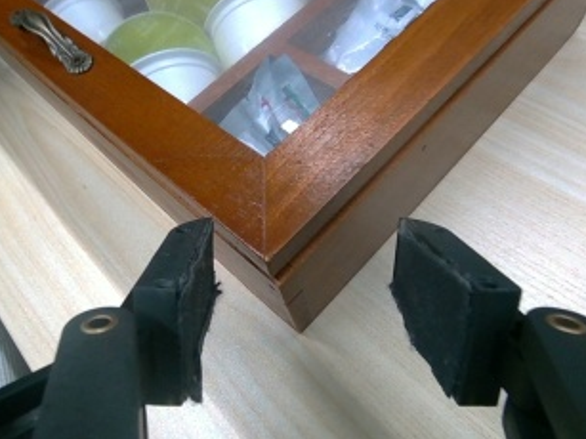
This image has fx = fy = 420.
Q1. distance from the spot at pixel (220, 308) to the spot at pixel (418, 367)? I need it in cm.
A1. 7.3 centimeters

Q2. distance from the spot at pixel (224, 178) to the spot at pixel (153, 193)? I need it in cm.
A2. 6.3 centimeters

Q3. distance from the spot at pixel (565, 172) to the spot at pixel (516, 134)? I need it in cm.
A3. 2.4 centimeters

